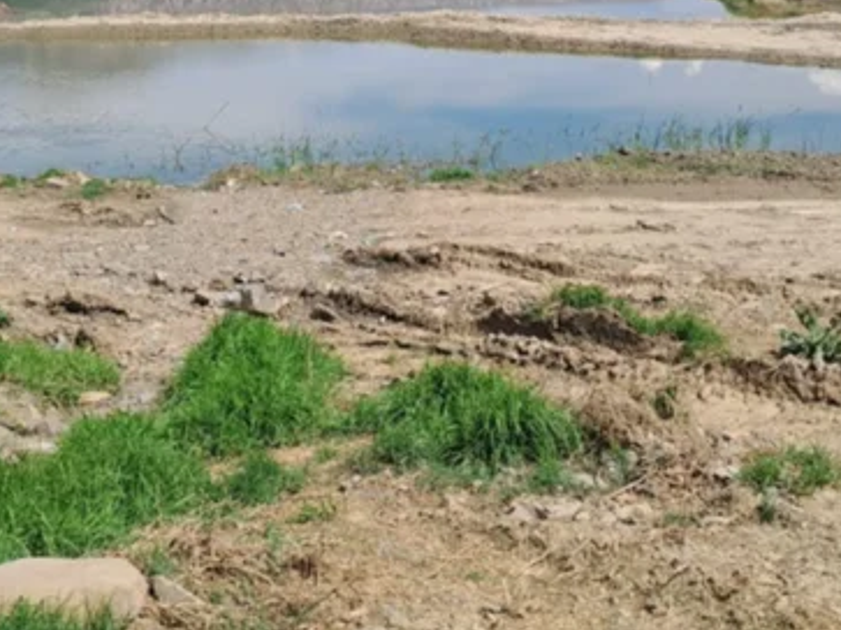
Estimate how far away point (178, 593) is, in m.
4.801
